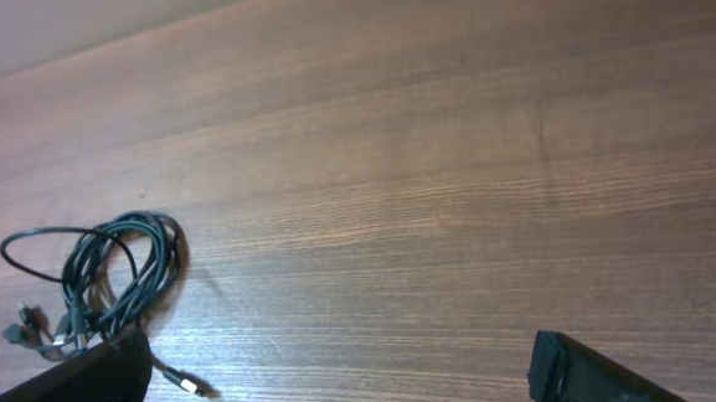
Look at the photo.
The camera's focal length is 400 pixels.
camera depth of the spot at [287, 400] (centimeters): 24.3
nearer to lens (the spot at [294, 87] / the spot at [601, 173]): spot at [601, 173]
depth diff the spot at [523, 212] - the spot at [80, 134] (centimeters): -20.9
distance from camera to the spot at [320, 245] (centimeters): 29.5
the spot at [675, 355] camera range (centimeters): 20.3
